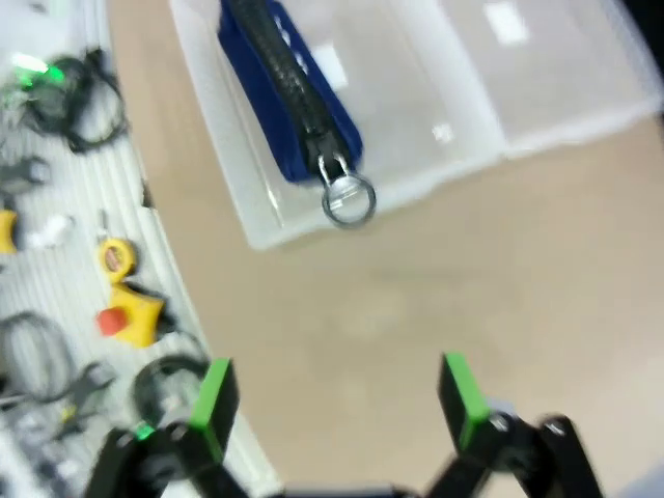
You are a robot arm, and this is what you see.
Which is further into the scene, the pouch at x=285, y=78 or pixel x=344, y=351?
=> Of the two, the pouch at x=285, y=78 and pixel x=344, y=351, the farther is pixel x=344, y=351.
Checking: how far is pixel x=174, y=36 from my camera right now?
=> Pixel x=174, y=36 appears at a camera distance of 35.6 centimetres.
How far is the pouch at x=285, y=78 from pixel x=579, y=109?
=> The actual distance between the pouch at x=285, y=78 and pixel x=579, y=109 is close to 30.7 centimetres.
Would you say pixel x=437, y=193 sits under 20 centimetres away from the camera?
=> Nope.
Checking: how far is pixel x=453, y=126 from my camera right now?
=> The z-distance from the camera to pixel x=453, y=126 is 32.8 centimetres.
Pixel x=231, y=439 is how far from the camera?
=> Measured from the camera, pixel x=231, y=439 is 53.5 centimetres away.
